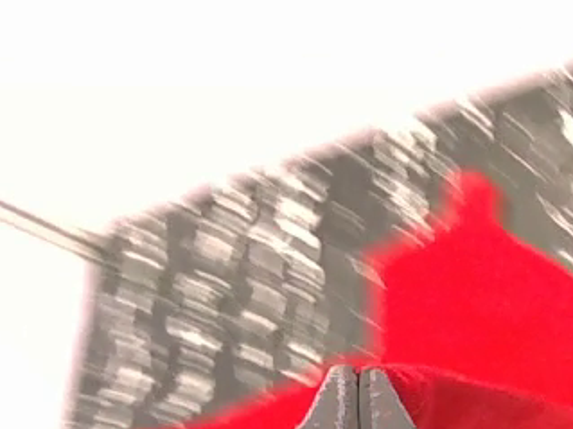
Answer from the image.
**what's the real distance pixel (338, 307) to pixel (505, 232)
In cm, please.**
I'd say 18.7 centimeters.

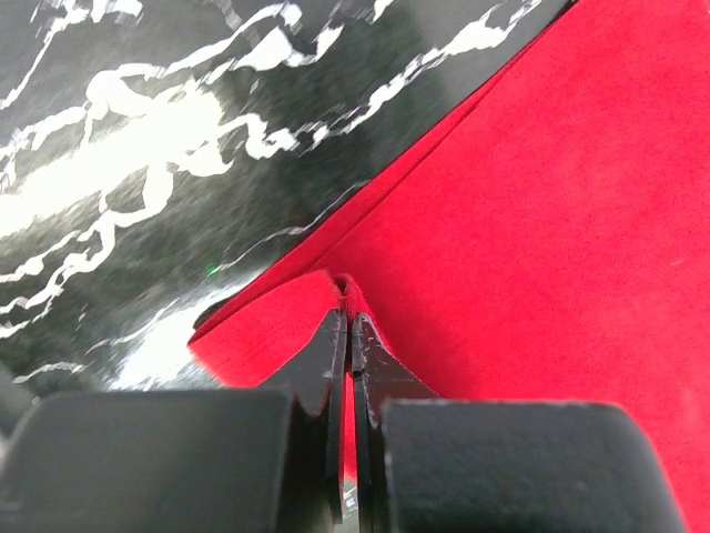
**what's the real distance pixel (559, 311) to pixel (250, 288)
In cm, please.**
I'd say 20.2 centimeters.

